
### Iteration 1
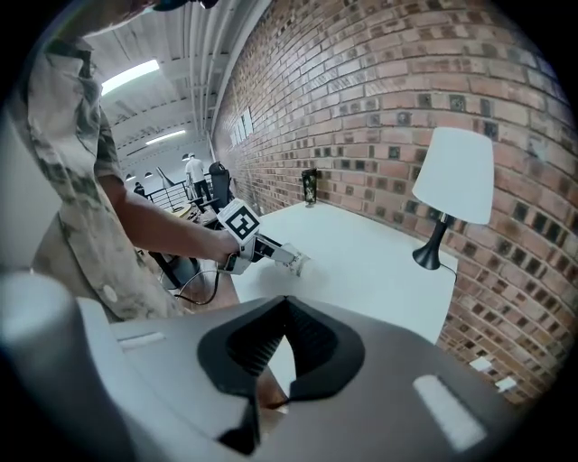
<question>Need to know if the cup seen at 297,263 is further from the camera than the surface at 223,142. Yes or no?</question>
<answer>No.</answer>
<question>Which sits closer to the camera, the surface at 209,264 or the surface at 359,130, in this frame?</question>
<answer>The surface at 359,130.</answer>
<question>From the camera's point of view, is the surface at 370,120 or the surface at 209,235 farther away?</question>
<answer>The surface at 370,120.</answer>

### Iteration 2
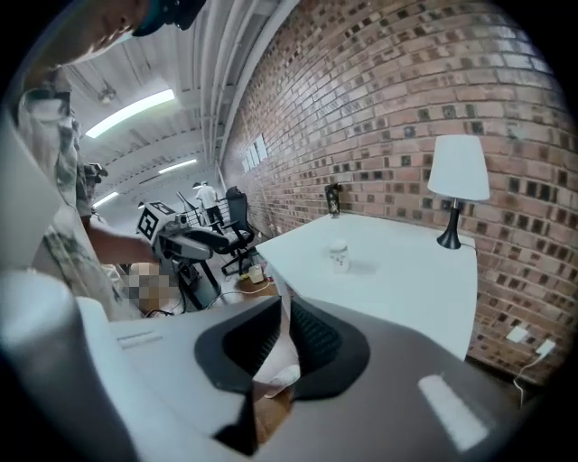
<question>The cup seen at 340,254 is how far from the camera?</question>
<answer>374 mm.</answer>
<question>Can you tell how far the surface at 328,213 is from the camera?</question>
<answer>1012 mm.</answer>
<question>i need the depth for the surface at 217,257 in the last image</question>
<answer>2373 mm.</answer>
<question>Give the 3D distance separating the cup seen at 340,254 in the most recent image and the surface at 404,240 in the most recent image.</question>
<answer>308 mm.</answer>
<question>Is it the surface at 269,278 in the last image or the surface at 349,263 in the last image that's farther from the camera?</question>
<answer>The surface at 269,278 in the last image.</answer>
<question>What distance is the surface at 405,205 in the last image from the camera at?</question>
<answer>525 mm.</answer>
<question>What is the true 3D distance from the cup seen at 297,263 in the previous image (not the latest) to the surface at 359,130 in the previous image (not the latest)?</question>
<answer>563 mm.</answer>
